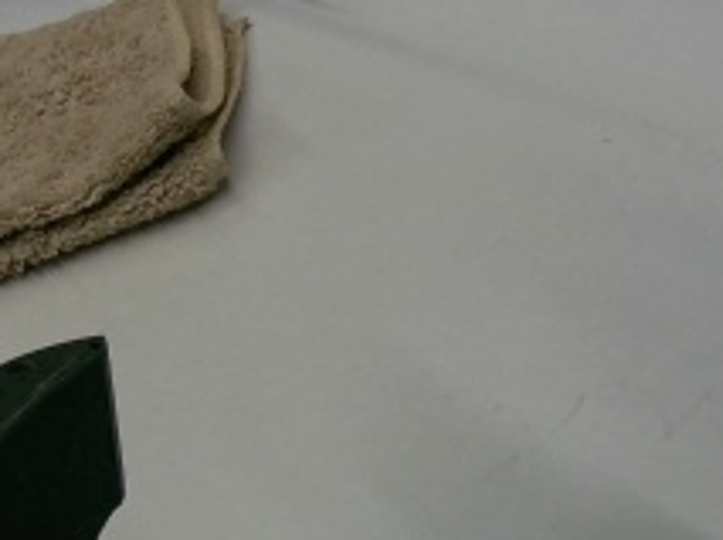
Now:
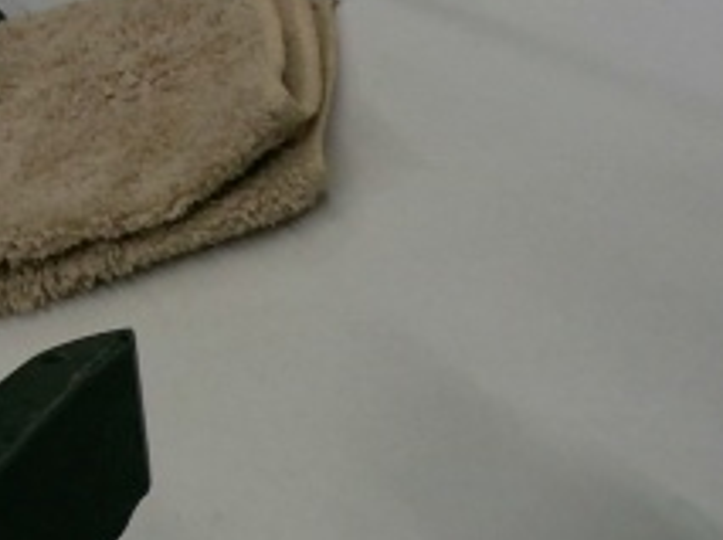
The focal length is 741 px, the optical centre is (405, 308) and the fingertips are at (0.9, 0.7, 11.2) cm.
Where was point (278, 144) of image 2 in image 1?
[181, 138]
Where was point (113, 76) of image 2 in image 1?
[44, 95]
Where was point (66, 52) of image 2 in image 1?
[3, 78]
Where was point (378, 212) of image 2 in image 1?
[278, 197]
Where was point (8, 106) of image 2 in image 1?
out of view
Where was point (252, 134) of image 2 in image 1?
[154, 127]
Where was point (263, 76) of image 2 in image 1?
[167, 82]
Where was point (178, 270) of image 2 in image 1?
[97, 252]
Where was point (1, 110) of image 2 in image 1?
out of view
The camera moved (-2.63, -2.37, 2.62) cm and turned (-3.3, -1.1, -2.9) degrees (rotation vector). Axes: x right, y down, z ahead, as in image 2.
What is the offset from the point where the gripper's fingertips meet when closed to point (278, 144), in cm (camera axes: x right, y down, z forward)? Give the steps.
In image 1: (181, 138)
Lens distortion: small
Corrected for the turn = (181, 138) rotated by (3.3, 1.1, 2.9) degrees = (203, 83)
Disparity in x = 203 - 278 = -75 px
Pixels from centre = 203 - 405 = -202 px
Depth = (focal length · move right - pixels from centre · move ahead) / disparity = (741 · (-2.63) - (-202) · 2.62) / (-75) = (-1948.83 - (-529.24)) / (-75) = -1419.59 / (-75) = 18.9 cm
Right of the camera = (x - centre x) · depth / focal length = (278 - 405) · 18.9 / 741 = -3.2 cm
Down from the camera = (y - centre y) · depth / focal length = (144 - 308) · 18.9 / 741 = -4.2 cm
Offset = (right, down, depth) - fingertips = (-3.2, -4.2, 18.9) - (0.9, 0.7, 11.2) = (-4.1, -4.9, 7.7) cm
Would closing now pinch that exact spot? no
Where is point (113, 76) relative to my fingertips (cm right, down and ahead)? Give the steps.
In image 1: (44, 95)
Lens distortion: small
Corrected for the turn = (44, 95) rotated by (3.3, 1.1, 2.9) degrees = (67, 32)
Disparity in x = 67 - 113 = -46 px
Pixels from centre = 67 - 405 = -338 px
Depth = (focal length · move right - pixels from centre · move ahead) / disparity = (741 · (-2.63) - (-338) · 2.62) / (-46) = (-1948.83 - (-885.56)) / (-46) = -1063.27 / (-46) = 23.1 cm
Right of the camera = (x - centre x) · depth / focal length = (113 - 405) · 23.1 / 741 = -9.1 cm
Down from the camera = (y - centre y) · depth / focal length = (76 - 308) · 23.1 / 741 = -7.2 cm
Offset = (right, down, depth) - fingertips = (-9.1, -7.2, 23.1) - (0.9, 0.7, 11.2) = (-10.0, -7.9, 11.9) cm
Would closing now pinch that exact spot? no
